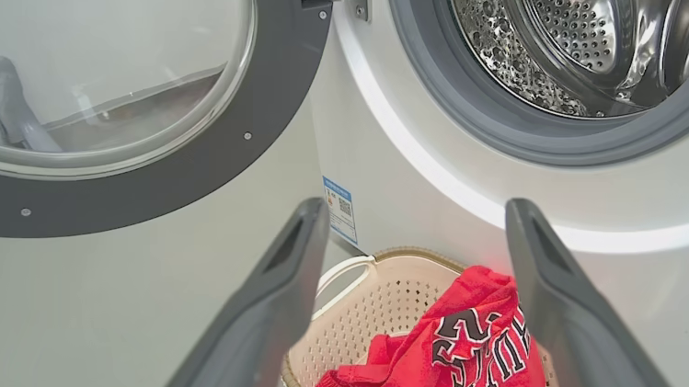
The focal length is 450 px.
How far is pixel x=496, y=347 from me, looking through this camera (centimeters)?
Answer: 42.8 cm.
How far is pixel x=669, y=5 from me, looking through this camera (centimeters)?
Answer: 52.3 cm.
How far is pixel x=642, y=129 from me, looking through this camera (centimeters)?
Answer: 30.8 cm.
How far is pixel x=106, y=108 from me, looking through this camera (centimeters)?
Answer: 36.2 cm.
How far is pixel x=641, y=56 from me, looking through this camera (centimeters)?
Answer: 58.9 cm.
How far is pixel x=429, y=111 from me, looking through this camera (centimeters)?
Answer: 47.0 cm.
